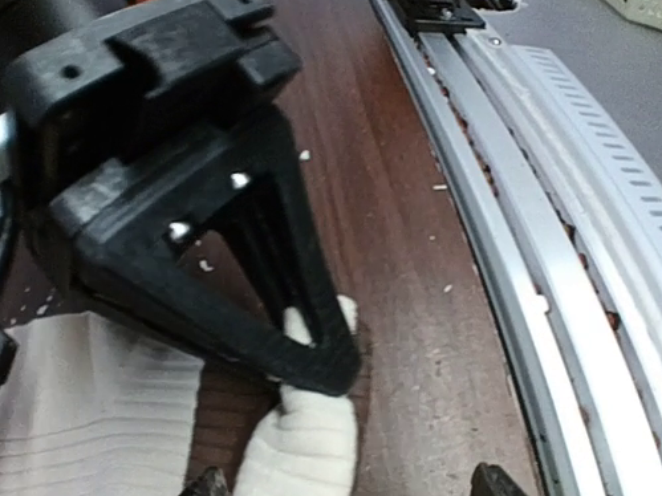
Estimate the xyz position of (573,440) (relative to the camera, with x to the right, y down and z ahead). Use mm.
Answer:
(85, 67, 130)

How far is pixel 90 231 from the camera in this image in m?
0.081

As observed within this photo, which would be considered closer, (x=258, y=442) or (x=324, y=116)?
(x=258, y=442)

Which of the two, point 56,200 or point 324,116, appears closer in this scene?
point 56,200

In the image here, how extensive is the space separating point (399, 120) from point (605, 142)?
13.0 cm

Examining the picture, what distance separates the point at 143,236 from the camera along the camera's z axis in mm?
89

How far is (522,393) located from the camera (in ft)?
0.475

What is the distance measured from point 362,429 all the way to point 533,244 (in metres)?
0.111

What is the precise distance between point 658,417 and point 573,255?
8.2 cm

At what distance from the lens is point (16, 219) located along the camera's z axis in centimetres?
9.4

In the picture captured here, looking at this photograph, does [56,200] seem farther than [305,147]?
No

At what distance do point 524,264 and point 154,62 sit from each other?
16.2 centimetres

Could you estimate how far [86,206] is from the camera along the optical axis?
82 mm

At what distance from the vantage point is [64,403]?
5.34 inches

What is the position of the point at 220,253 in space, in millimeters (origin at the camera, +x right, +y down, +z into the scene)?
(-46, 2, 183)

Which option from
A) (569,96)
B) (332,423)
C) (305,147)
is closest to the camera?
(332,423)

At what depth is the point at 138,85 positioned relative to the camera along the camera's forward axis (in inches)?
2.96

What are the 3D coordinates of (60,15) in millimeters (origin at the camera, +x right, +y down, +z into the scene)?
(-68, -58, 87)

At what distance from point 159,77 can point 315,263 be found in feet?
0.212

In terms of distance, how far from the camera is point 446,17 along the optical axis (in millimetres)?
319

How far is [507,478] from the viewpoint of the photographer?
80mm

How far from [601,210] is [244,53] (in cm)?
18.9

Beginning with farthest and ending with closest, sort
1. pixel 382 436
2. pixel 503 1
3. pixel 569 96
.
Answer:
pixel 503 1 > pixel 569 96 > pixel 382 436
